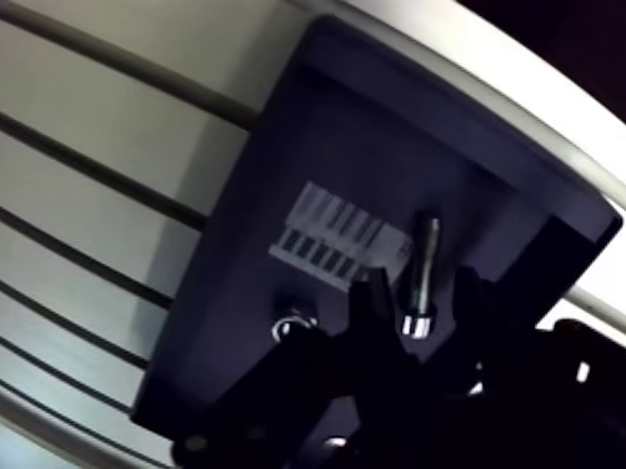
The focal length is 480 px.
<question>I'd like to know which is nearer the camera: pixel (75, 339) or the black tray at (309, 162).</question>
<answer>the black tray at (309, 162)</answer>
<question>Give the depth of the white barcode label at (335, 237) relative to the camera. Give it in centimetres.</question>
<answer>about 18.5 cm</answer>
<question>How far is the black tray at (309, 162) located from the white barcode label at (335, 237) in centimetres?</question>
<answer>about 3.2 cm</answer>
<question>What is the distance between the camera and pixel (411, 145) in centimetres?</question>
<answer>about 16.4 cm</answer>
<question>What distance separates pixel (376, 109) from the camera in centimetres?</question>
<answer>about 15.9 cm</answer>
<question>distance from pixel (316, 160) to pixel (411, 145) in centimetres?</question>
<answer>about 3.4 cm</answer>
